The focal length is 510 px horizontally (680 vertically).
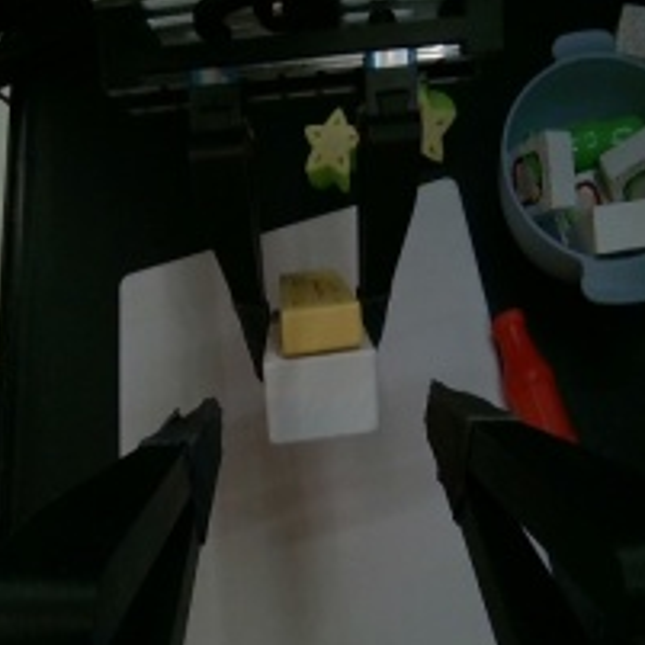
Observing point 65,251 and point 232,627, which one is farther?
point 65,251

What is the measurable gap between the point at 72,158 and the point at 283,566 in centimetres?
36.9

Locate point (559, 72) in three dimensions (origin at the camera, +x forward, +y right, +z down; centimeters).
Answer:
(35.7, 16.3, -12.9)

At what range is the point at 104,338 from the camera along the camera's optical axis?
0.417 m

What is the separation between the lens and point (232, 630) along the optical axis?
0.324m

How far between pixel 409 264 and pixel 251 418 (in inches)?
5.84

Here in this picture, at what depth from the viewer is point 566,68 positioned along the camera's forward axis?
357 millimetres

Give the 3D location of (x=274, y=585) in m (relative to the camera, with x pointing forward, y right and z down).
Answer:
(0.330, -0.032, 0.132)

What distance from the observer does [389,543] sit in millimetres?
329

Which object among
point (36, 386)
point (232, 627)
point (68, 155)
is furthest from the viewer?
point (68, 155)

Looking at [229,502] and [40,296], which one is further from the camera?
[40,296]

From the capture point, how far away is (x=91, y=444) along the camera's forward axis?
385mm

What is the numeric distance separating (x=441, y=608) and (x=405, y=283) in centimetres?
17.3

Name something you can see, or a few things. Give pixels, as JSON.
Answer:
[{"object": "sushi", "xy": [319, 344]}]

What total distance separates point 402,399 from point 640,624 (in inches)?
11.35

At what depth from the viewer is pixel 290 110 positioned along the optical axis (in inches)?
17.72

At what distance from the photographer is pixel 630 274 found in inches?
12.07

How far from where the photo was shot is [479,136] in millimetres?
422
